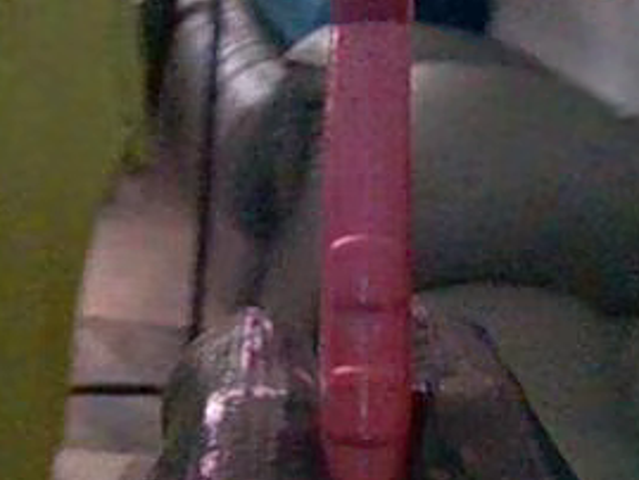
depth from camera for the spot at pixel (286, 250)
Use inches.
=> 40.9 in
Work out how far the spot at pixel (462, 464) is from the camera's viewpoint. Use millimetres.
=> 67 mm
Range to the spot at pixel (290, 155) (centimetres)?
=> 102.6 cm
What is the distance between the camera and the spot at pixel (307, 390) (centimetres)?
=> 7.4 cm
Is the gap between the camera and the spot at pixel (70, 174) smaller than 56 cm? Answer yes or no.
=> no
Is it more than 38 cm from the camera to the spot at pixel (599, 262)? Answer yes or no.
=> yes
